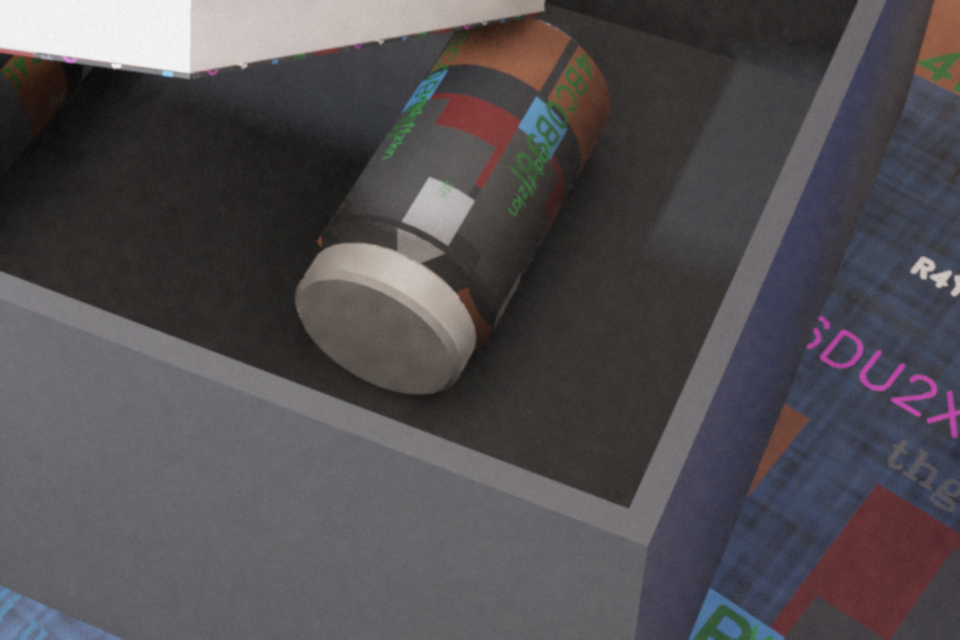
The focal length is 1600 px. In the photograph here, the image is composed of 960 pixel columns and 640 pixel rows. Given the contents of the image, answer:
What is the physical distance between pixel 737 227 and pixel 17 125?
0.248 meters

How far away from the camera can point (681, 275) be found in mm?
538

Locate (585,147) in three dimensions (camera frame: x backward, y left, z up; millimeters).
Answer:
(-528, -35, 57)

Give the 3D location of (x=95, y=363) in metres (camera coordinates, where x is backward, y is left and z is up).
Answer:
(-0.330, 0.080, -0.009)

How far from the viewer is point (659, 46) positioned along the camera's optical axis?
1.977ft

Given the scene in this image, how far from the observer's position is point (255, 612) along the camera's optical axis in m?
0.402

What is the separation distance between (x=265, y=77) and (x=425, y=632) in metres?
0.291

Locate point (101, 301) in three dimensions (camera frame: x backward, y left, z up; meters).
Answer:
(-0.535, 0.127, 0.006)

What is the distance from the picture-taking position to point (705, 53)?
600 millimetres

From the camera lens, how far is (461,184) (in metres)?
0.484

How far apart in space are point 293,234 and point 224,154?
4.6cm

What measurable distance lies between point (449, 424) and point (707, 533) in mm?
124

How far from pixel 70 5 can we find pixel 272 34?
47 millimetres

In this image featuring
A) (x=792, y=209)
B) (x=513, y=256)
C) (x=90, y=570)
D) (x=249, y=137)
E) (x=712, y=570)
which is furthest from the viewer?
(x=249, y=137)

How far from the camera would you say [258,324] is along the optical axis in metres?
0.528

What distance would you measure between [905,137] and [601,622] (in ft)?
1.028

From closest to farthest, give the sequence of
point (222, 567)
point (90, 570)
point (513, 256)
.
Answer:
point (222, 567) < point (90, 570) < point (513, 256)

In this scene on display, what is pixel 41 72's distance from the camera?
545 mm

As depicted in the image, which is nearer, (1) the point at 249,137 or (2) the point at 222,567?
(2) the point at 222,567

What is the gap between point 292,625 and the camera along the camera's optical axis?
0.398 meters

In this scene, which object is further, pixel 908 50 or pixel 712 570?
pixel 908 50

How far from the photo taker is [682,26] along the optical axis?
0.597 meters
